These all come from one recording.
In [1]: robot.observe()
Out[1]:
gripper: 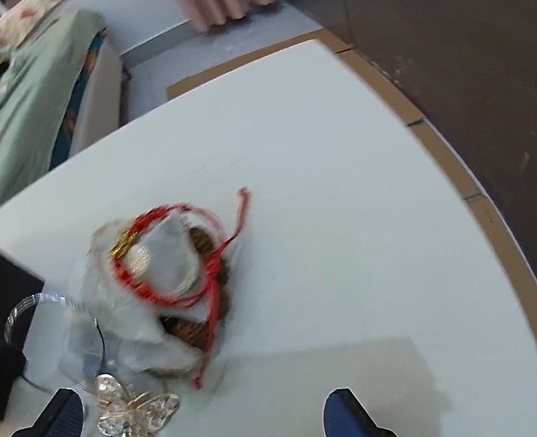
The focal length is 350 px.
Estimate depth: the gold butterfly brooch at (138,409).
0.131 metres
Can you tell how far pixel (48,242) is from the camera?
0.246 metres
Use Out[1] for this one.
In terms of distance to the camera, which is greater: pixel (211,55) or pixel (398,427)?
pixel (211,55)
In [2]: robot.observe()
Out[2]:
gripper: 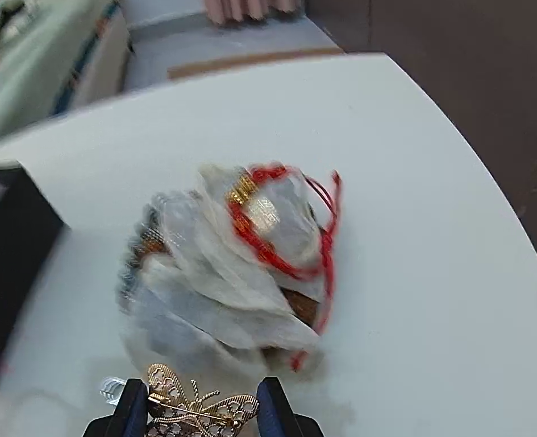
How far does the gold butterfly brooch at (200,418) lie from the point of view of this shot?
0.101 metres
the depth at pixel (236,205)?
0.132 metres
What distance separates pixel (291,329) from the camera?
0.122 metres
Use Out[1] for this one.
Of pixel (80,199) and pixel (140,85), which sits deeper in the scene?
pixel (140,85)
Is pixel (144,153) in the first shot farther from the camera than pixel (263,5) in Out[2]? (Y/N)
N
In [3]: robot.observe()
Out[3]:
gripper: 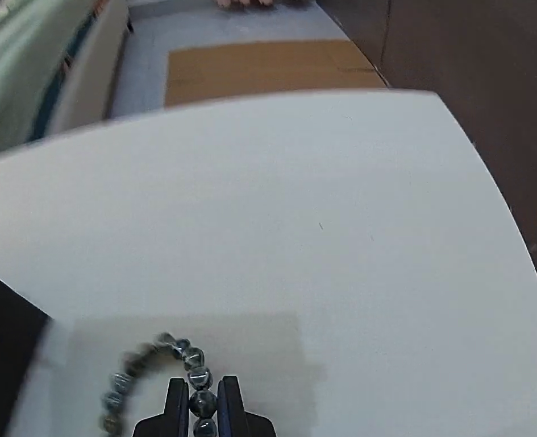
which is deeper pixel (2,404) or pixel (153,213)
pixel (153,213)
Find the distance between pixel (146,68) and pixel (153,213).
1.115 metres
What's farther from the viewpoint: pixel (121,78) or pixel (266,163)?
pixel (121,78)
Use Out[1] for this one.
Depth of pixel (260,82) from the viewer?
0.274 metres
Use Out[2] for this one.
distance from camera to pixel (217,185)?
0.140 metres
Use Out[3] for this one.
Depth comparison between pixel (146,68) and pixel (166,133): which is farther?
pixel (146,68)
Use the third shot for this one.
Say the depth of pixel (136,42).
1.246 metres
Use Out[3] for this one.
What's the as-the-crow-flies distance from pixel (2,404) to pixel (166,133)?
0.191 metres
